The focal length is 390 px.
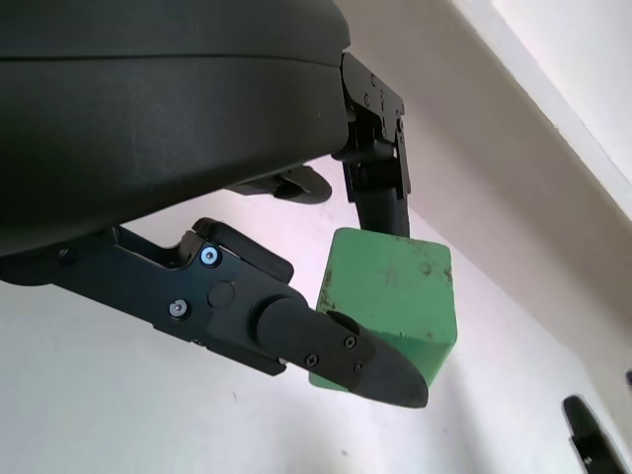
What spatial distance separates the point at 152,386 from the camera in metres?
0.192

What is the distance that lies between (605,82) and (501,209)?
0.578ft

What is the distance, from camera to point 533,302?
60.2 cm

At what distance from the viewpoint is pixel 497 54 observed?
1.254ft

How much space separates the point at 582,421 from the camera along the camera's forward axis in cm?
23.4

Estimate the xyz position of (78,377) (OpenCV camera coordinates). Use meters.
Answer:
(-0.108, 0.066, 0.175)

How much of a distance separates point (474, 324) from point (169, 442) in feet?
1.213

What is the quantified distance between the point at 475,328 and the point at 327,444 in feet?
0.902

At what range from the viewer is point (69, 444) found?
0.523 feet

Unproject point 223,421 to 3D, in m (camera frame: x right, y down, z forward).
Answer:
(-0.049, 0.101, 0.206)

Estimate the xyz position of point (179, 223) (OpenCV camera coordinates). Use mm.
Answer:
(-91, -7, 258)

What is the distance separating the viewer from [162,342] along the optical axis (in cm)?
20.8

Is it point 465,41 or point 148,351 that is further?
point 465,41

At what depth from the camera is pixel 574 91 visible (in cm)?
40.6

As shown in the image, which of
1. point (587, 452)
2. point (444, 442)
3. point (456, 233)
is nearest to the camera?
point (587, 452)

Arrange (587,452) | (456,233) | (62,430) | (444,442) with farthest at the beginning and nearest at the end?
(456,233)
(444,442)
(587,452)
(62,430)

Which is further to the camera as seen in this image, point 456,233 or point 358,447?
point 456,233

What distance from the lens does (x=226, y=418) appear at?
208 mm

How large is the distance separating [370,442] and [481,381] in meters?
0.189

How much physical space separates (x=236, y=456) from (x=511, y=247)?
1.571 ft

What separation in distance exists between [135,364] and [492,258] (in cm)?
49.8

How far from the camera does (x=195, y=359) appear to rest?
21.4cm
